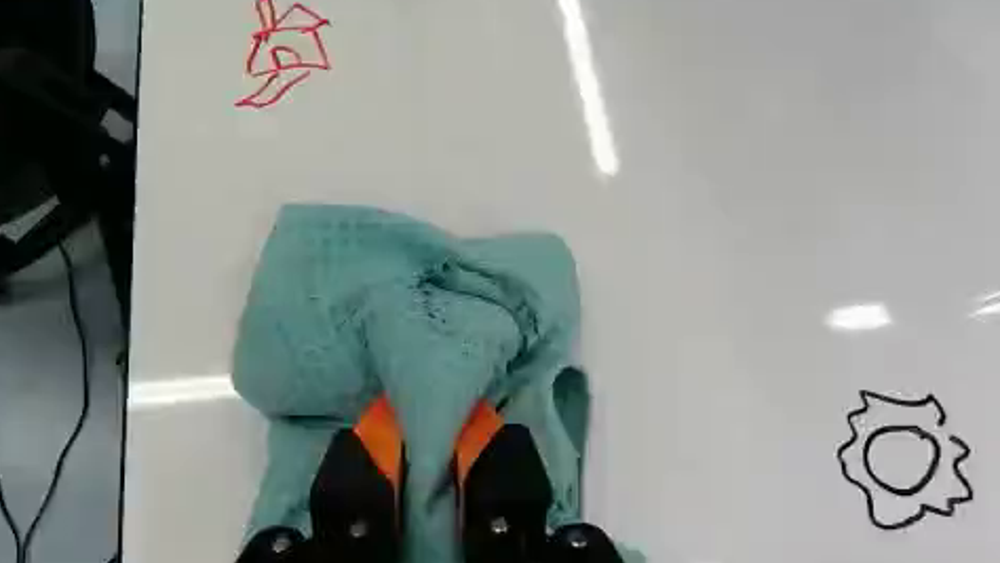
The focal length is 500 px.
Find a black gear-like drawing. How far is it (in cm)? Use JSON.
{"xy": [901, 460], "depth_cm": 21.7}
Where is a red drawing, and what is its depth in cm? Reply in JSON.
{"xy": [287, 53], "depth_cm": 27.3}
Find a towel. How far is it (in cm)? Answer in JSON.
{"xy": [412, 319], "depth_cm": 18.4}
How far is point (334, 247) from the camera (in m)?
0.197
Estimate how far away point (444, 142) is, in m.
0.258
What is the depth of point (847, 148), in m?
0.263
